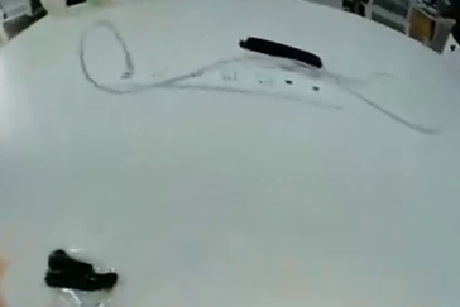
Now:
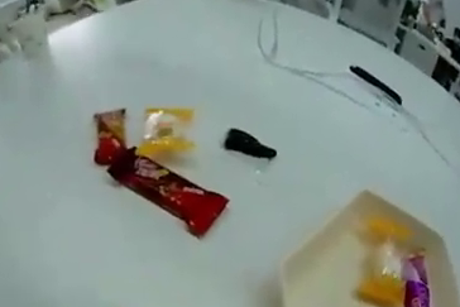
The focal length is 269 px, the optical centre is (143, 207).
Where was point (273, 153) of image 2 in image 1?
[112, 278]
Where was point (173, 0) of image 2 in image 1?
[27, 38]
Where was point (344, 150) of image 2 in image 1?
[241, 208]
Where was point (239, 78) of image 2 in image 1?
[77, 140]
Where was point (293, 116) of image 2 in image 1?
[152, 179]
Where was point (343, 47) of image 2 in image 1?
[230, 20]
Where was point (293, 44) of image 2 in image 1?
[161, 43]
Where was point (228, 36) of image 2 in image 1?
[76, 68]
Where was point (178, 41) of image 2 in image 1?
[17, 103]
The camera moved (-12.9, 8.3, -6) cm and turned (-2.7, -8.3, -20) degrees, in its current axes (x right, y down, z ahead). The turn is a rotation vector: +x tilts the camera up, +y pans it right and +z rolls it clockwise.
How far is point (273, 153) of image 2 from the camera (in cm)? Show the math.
Match in image 1: (112, 278)
Lens distortion: too large to triangulate
Estimated depth ≈ 22.3 cm
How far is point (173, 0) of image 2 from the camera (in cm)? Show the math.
Match in image 1: (27, 38)
Lens distortion: too large to triangulate
Estimated depth ≈ 61.3 cm
